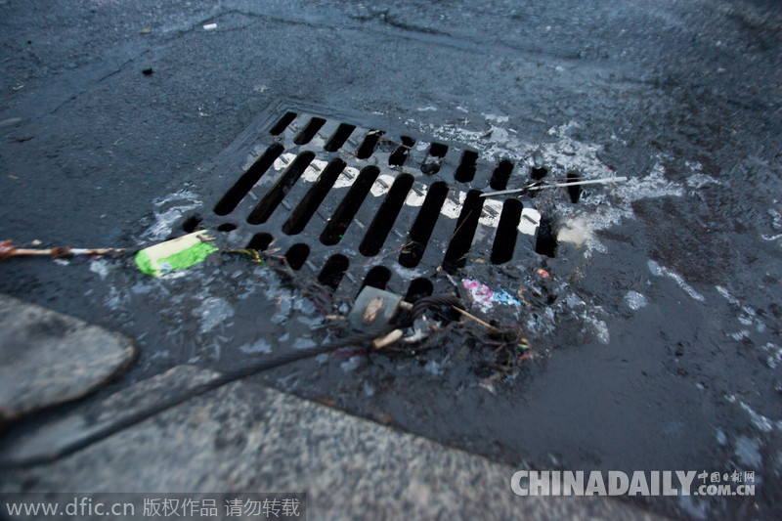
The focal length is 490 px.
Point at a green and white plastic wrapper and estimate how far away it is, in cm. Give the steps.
Pixel: (175, 254)
Opposite edges: (136, 265), (211, 244)
Apparent size = sqrt((211 - 136)^2 + (265 - 244)^2) = 78 px
Actual size: about 9.5 cm
Depth = focal length * actual size / apparent size = 490 * 9.5 / 78 = 59.7 cm
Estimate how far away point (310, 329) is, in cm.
52.8
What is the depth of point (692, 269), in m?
0.61
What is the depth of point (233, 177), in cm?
69.9
